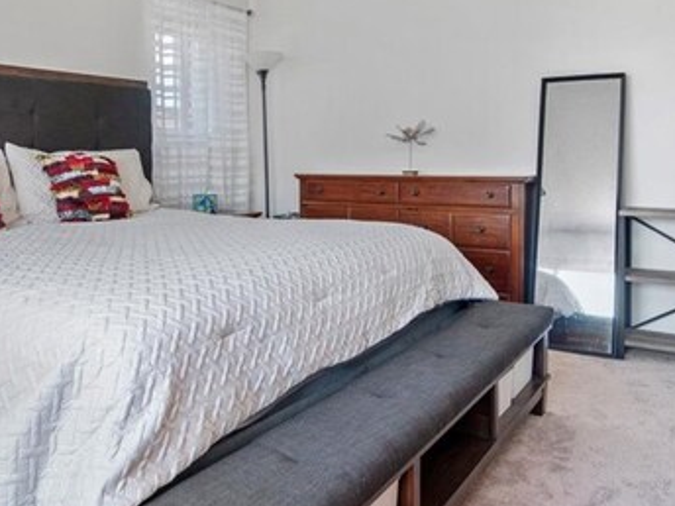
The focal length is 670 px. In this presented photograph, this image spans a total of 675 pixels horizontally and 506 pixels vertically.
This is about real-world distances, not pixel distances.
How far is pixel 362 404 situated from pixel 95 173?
74.5 inches

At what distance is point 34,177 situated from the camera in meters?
2.91

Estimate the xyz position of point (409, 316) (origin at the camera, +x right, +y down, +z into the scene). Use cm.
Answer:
(23, 21, 231)

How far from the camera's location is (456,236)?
4.06 m

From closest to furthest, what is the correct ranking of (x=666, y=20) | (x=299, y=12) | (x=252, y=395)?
(x=252, y=395) < (x=666, y=20) < (x=299, y=12)

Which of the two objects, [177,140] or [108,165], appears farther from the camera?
[177,140]

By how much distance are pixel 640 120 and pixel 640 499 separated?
2.35 meters

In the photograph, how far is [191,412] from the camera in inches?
53.1

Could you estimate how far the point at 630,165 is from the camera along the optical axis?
12.9 feet

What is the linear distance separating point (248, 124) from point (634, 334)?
9.27ft

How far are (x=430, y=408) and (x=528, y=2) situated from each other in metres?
3.13

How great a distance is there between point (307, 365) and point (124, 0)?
9.94 feet

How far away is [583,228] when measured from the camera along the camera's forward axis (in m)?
3.94

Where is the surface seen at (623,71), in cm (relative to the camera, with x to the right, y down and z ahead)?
(160, -104, 389)

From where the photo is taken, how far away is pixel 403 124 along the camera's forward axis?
455cm

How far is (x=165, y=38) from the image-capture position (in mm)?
4100

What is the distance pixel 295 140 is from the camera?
4.96 m

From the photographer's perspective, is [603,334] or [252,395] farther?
[603,334]

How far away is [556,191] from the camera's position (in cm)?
401

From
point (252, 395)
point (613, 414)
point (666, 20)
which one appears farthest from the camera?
point (666, 20)

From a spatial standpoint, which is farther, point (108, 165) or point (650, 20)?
point (650, 20)

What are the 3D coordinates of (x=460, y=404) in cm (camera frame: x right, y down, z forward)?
(33, 41, 192)

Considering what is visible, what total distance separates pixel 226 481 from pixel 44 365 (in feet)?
1.38
